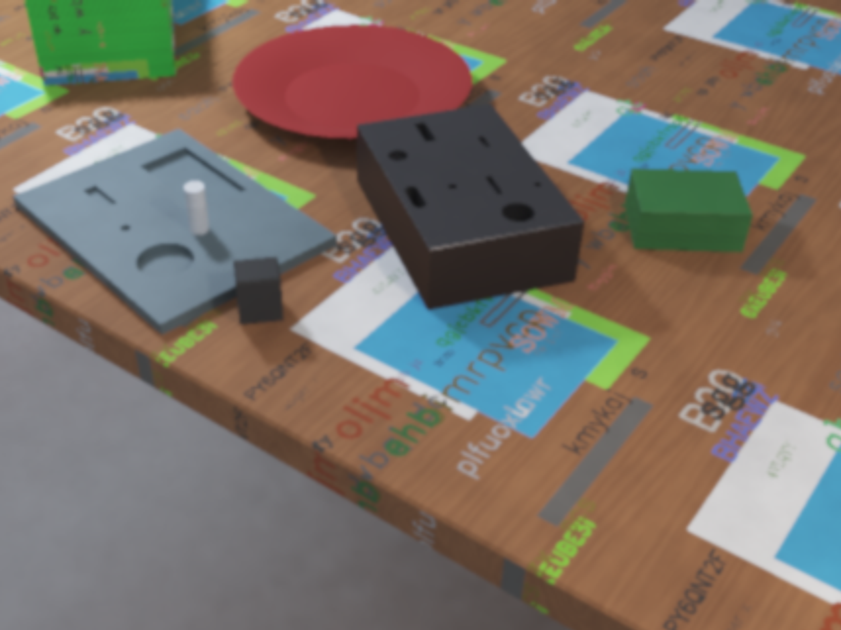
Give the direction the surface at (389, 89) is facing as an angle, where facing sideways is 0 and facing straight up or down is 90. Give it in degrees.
90 deg
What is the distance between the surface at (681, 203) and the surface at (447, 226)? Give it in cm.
16.5 centimetres
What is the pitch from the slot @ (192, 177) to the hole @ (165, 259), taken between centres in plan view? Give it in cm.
10.0 centimetres
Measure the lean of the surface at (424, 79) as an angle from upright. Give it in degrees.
69 deg
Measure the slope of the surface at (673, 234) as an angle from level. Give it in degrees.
90 deg
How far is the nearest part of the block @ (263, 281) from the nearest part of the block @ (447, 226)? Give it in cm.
8.6 centimetres
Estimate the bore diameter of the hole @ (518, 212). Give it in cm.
2.1 centimetres
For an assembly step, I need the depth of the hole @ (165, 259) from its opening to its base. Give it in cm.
0.7 centimetres
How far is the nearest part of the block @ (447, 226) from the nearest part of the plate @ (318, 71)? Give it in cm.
2.4 centimetres
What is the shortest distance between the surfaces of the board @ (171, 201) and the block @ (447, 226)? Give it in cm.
3.5 centimetres
